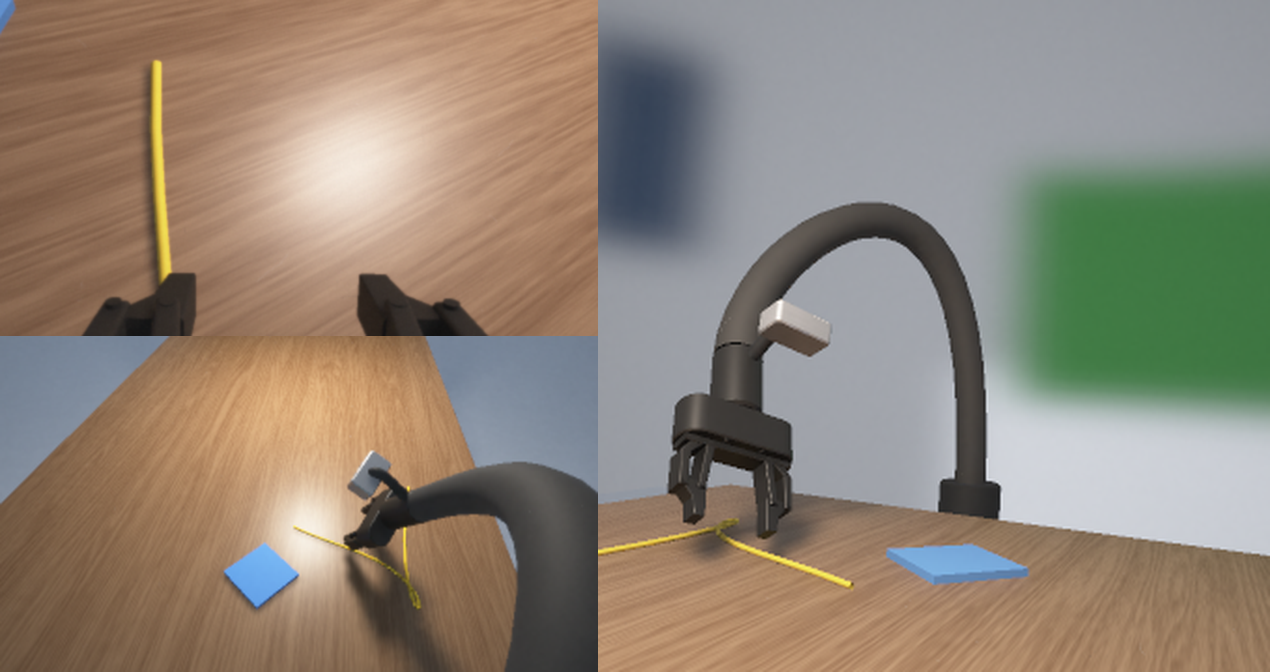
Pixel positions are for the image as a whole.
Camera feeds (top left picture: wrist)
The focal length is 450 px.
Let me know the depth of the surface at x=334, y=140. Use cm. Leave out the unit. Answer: 22.2
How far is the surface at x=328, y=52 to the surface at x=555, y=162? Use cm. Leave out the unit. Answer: 14.4
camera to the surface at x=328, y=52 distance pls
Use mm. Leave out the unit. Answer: 242
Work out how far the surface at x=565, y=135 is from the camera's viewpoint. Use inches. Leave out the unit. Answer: 11.1
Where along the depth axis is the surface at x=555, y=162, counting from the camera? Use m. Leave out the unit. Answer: 0.271
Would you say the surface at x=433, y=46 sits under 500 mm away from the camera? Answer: Yes.
